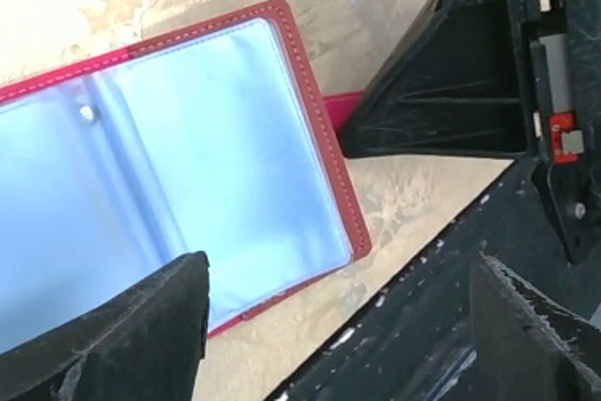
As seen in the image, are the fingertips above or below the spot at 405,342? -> Above.
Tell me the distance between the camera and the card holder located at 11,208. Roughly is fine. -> About 17 cm.
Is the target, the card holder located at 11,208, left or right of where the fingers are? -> Left.
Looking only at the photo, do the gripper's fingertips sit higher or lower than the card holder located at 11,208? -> Lower.
